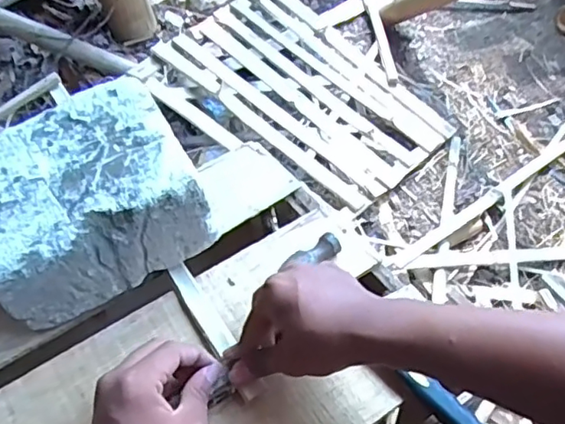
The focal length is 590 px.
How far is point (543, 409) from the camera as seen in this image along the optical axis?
345mm

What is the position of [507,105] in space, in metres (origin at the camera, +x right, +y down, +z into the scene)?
(0.449, -0.213, 1.182)

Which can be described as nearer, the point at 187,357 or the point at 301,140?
the point at 187,357

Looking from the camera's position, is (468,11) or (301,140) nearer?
(301,140)

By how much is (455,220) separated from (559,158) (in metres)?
0.275

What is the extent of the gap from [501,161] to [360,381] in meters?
0.741

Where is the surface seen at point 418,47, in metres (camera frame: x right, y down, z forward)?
(0.291, -0.351, 1.275)

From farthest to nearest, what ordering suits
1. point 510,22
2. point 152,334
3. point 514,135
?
point 510,22 > point 514,135 > point 152,334

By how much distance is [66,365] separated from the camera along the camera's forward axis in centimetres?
51.6

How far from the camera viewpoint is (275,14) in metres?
1.200

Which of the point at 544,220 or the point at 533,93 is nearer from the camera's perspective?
the point at 544,220

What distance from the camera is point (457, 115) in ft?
3.795

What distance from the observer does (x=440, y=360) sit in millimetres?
371

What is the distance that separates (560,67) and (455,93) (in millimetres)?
269

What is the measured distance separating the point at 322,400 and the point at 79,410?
0.671 ft

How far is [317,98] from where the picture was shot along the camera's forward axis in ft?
3.660

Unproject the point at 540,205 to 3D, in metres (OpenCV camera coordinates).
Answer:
(0.463, -0.011, 1.052)

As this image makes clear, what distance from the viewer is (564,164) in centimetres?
109.6

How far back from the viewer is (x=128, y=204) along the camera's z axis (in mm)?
490

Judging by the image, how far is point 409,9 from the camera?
120.4 cm

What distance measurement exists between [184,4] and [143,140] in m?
0.850

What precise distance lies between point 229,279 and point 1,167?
23.4 cm

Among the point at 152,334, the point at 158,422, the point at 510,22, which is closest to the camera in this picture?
the point at 158,422
